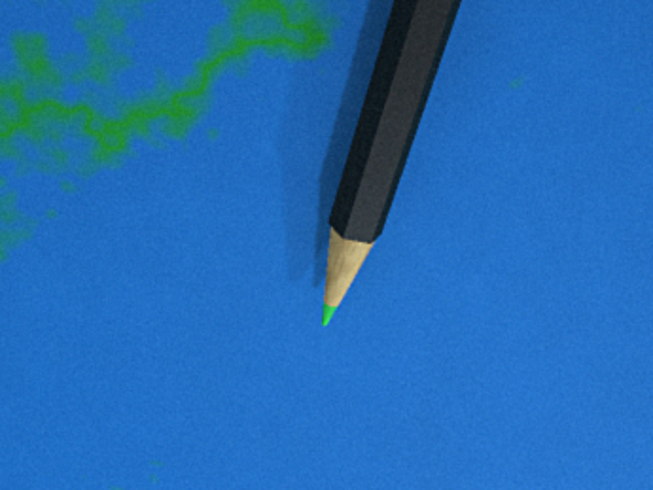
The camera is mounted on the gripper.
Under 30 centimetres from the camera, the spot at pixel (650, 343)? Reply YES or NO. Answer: YES.
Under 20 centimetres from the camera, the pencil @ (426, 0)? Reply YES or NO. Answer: YES.
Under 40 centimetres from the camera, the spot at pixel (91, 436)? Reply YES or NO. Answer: YES.
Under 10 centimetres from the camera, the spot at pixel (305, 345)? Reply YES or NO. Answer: NO.
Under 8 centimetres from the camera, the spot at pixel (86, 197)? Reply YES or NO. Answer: NO.
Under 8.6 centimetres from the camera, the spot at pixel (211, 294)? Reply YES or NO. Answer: NO.
